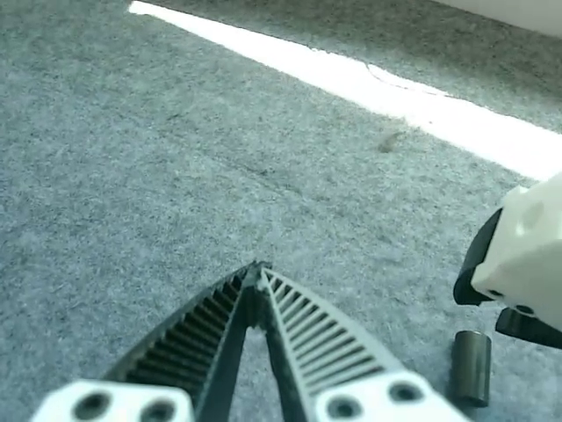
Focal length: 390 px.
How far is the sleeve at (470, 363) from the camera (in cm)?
19.0
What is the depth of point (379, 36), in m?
0.376
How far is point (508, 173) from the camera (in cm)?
28.9
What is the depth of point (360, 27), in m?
0.381
